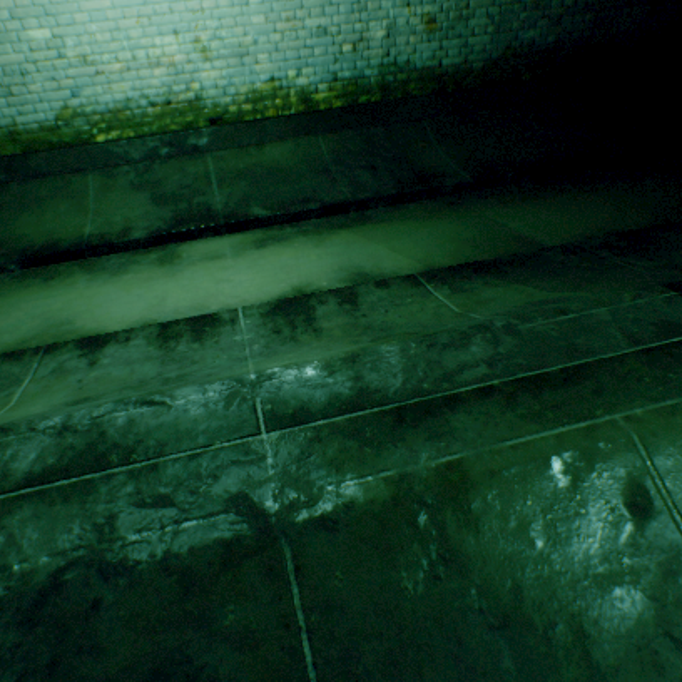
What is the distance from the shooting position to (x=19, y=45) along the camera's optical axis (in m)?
4.96

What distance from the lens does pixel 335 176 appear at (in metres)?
5.62

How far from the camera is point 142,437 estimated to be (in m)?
2.08

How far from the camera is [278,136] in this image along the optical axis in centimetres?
595

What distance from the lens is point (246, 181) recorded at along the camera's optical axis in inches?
219

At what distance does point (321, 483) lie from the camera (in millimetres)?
1835

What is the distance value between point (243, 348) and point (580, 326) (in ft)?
5.78

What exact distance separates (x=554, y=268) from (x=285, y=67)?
12.5 feet

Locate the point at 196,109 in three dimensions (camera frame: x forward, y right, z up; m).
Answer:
(5.67, -1.58, 2.53)

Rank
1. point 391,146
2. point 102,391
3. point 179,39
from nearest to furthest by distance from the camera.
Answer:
1. point 102,391
2. point 179,39
3. point 391,146

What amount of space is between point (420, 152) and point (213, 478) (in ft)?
16.3

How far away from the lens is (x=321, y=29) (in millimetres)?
5569

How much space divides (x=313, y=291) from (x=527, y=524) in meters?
2.51

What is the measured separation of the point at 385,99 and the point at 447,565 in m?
5.68

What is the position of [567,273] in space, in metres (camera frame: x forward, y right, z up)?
(3.55, 1.48, 0.45)

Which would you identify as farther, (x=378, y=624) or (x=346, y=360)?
(x=346, y=360)

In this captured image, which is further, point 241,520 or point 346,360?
point 346,360

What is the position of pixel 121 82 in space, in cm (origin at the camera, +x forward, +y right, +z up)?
(535, -228, 268)

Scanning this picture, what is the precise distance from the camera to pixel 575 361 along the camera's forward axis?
2.28 m

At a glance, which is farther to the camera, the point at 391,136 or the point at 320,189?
the point at 391,136

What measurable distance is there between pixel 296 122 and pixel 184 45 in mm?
1383

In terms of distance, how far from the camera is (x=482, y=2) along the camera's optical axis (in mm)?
5847

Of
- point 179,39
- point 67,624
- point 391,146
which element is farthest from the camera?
point 391,146
